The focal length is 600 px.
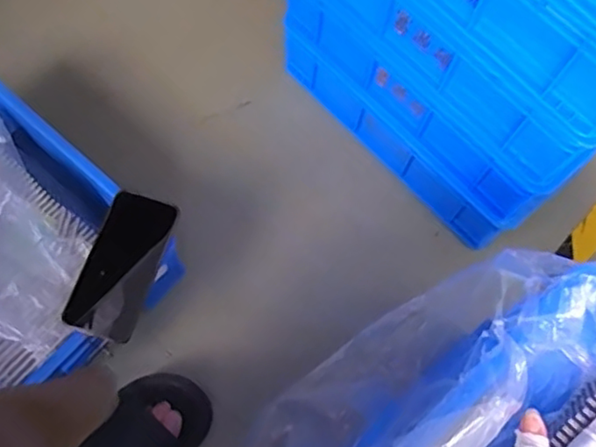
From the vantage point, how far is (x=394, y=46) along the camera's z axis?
673mm

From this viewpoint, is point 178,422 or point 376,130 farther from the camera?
point 376,130

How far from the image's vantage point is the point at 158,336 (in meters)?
0.75

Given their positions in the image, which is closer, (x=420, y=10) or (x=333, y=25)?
(x=420, y=10)

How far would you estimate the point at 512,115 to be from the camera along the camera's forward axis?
1.928 feet

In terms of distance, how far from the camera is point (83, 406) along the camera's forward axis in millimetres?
427

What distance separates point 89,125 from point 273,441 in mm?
481

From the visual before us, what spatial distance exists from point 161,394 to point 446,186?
43.1cm

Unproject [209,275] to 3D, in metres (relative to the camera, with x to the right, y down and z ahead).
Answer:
(-0.116, 0.069, 0.788)

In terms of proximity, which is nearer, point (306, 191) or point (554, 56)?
point (554, 56)

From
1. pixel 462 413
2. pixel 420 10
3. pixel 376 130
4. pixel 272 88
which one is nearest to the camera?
pixel 462 413

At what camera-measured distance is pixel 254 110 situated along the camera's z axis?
0.87m

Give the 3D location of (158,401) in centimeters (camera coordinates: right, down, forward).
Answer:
(-15.7, 20.0, 67.3)

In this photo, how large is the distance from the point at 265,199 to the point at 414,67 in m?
0.27

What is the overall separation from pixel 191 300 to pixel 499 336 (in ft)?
1.42

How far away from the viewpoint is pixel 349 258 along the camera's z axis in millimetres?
794

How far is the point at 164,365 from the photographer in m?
0.74

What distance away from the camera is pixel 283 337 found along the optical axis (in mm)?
771

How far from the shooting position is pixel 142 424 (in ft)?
2.16

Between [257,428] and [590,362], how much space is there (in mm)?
319

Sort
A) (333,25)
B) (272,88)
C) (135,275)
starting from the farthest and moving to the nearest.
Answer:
(272,88) → (333,25) → (135,275)

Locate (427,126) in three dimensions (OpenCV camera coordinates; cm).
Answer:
(15.7, -11.7, 72.7)

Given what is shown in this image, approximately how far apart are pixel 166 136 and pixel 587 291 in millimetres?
565
